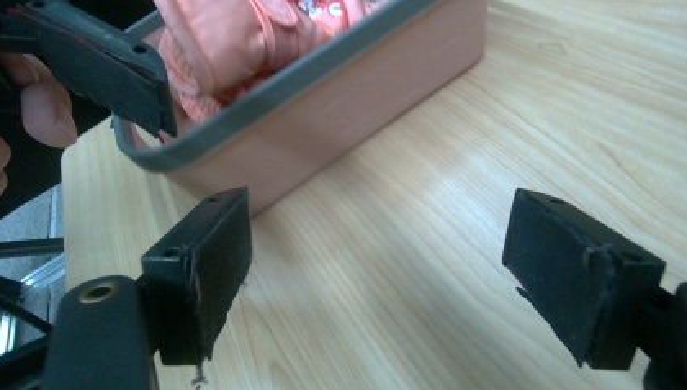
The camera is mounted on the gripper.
Range to the spot at (270, 376), in centimeters? Leave out the unit.
Answer:
19.3
Of the spot at (56, 243) and the spot at (76, 149), which has the smaller depth?
Answer:
spot at (76, 149)
The spot at (416, 146) vs the spot at (368, 43): how much deeper into the scene is the first, in centimeters? Leave out the unit.
Answer:
4.8
Depth estimate for the spot at (206, 128), please. Answer in centimeters. Leave out the unit.
Answer:
18.4
